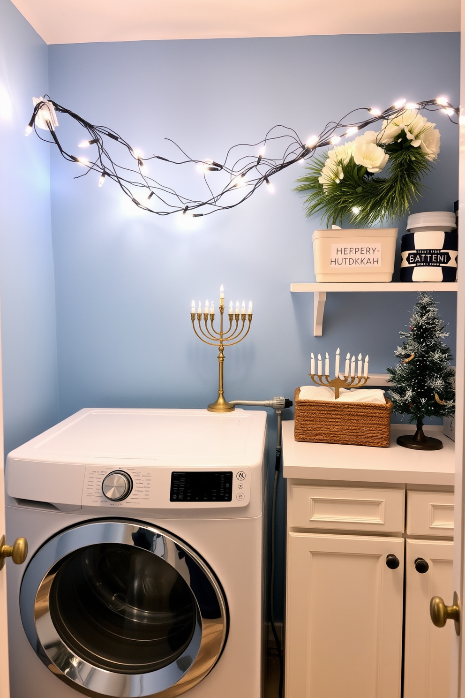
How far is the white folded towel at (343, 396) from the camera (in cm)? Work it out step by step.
Opposite edges: (299, 392), (384, 397)
Real size ≈ 29.5 cm
Apparent size = √((384 - 299)² + (397 - 392)²) = 85 px
Focal length ≈ 480 px
Distance from the camera = focal length × real size / apparent size = 480 × 29.5 / 85 = 166.6 cm
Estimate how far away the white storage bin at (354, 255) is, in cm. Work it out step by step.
Opposite edges: (313, 253), (395, 253)
Real size ≈ 28.0 cm
Apparent size = 395 - 313 = 82 px
Distance from the camera = focal length × real size / apparent size = 480 × 28.0 / 82 = 163.9 cm
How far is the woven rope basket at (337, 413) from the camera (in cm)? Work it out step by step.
Opposite edges: (294, 414), (390, 421)
Real size ≈ 32.0 cm
Apparent size = √((390 - 294)² + (421 - 414)²) = 96 px
Distance from the camera = focal length × real size / apparent size = 480 × 32.0 / 96 = 160.0 cm
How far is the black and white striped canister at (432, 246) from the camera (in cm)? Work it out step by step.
Opposite edges: (428, 211), (428, 282)
Real size ≈ 24.1 cm
Apparent size = 282 - 211 = 71 px
Distance from the camera = focal length × real size / apparent size = 480 × 24.1 / 71 = 162.9 cm
